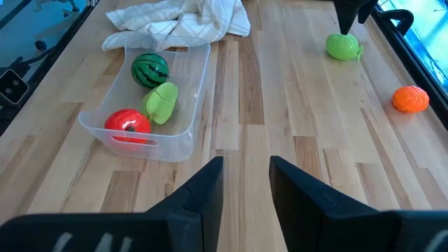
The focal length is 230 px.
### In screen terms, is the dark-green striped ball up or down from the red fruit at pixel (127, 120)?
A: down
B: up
B

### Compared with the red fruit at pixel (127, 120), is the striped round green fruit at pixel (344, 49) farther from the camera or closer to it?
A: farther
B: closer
A

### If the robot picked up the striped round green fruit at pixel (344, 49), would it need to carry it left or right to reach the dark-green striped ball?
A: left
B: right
A

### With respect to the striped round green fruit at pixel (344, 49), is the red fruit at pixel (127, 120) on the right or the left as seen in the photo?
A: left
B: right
A

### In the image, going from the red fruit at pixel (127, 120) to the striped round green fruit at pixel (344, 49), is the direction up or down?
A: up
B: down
A

